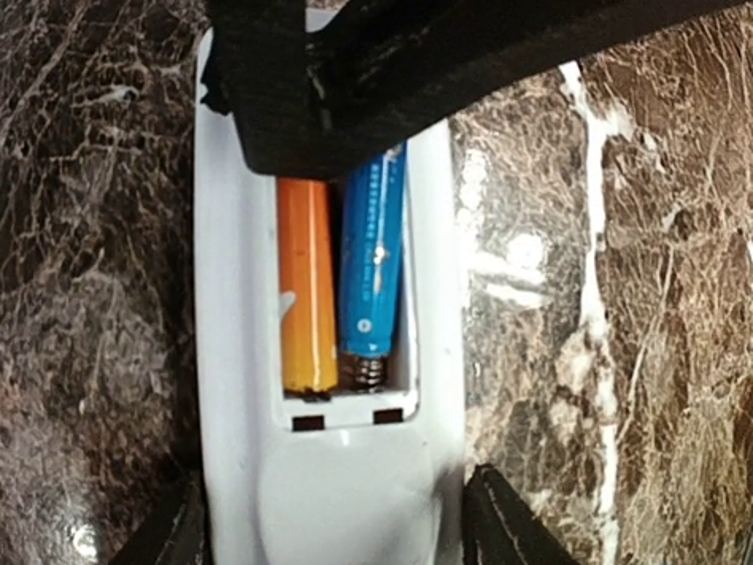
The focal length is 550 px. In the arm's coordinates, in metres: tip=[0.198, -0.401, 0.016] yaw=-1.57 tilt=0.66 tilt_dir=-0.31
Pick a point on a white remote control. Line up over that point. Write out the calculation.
White remote control: pixel (324, 492)
Spot straight below the gripper: (339, 495)
Gap right in the image: about -0.006 m
Gap up in the image: about 0.005 m
Image right, in the arm's axes = (cos(yaw), sin(yaw)) = (cos(-1.57), sin(-1.57)) = (0.001, -1.000)
Image up, in the arm's axes = (-sin(yaw), cos(yaw)) = (1.000, 0.001)
Move = gap right * image right + gap up * image up = -0.006 * (0.001, -1.000) + 0.005 * (1.000, 0.001) = (0.005, 0.006) m
Target = tip + move = (0.198, -0.401) + (0.005, 0.006) = (0.203, -0.395) m
Distance to move = sqrt(0.005^2 + 0.006^2) = 0.008 m
Lined up already (within 0.02 m)? 0.008 < 0.02, so yes
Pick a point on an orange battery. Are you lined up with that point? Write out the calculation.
Orange battery: pixel (305, 284)
Spot straight below the gripper: (339, 495)
Gap right in the image: about -0.008 m
Gap up in the image: about 0.040 m
Image right, in the arm's axes = (cos(yaw), sin(yaw)) = (cos(-1.57), sin(-1.57)) = (0.001, -1.000)
Image up, in the arm's axes = (-sin(yaw), cos(yaw)) = (1.000, 0.001)
Move = gap right * image right + gap up * image up = -0.008 * (0.001, -1.000) + 0.040 * (1.000, 0.001) = (0.040, 0.008) m
Target = tip + move = (0.198, -0.401) + (0.040, 0.008) = (0.238, -0.393) m
Distance to move = sqrt(0.040^2 + 0.008^2) = 0.041 m
Lined up (within 0.02 m)? 0.041 >= 0.02, so no
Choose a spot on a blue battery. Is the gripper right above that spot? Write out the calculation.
Blue battery: pixel (370, 253)
Spot straight below the gripper: (339, 495)
Gap right in the image: about 0.003 m
Gap up in the image: about 0.045 m
Image right, in the arm's axes = (cos(yaw), sin(yaw)) = (cos(-1.57), sin(-1.57)) = (0.001, -1.000)
Image up, in the arm's axes = (-sin(yaw), cos(yaw)) = (1.000, 0.001)
Move = gap right * image right + gap up * image up = 0.003 * (0.001, -1.000) + 0.045 * (1.000, 0.001) = (0.045, -0.003) m
Target = tip + move = (0.198, -0.401) + (0.045, -0.003) = (0.243, -0.404) m
Distance to move = sqrt(0.045^2 + (-0.003)^2) = 0.045 m
Lined up (within 0.02 m)? 0.045 >= 0.02, so no
